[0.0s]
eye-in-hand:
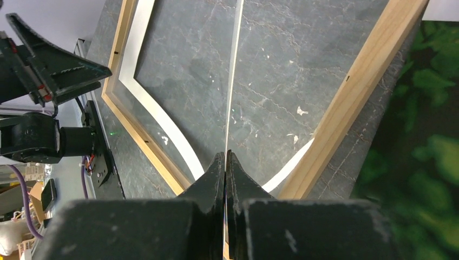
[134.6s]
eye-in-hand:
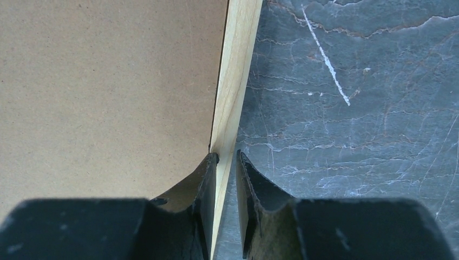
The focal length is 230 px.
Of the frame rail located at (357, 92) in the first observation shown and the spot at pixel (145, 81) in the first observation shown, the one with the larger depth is the spot at pixel (145, 81) in the first observation shown.
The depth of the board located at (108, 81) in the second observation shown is 13.9 cm.
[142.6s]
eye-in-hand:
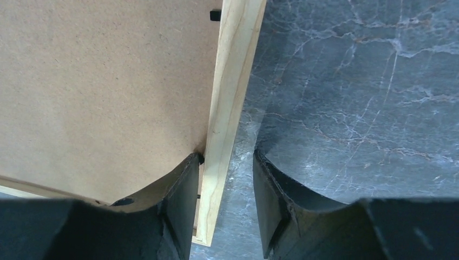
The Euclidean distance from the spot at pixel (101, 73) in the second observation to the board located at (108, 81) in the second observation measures 0.5 cm.
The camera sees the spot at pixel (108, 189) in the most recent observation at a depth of 20.7 cm.
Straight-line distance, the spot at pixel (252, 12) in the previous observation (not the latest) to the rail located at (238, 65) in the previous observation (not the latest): 2.7 cm.
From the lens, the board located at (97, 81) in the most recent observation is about 12.8 cm away.
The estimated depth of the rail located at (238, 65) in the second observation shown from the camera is 12.9 cm.
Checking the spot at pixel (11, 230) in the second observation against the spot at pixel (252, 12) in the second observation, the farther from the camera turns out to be the spot at pixel (252, 12) in the second observation.
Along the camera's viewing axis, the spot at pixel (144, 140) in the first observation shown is 35.8 cm out.
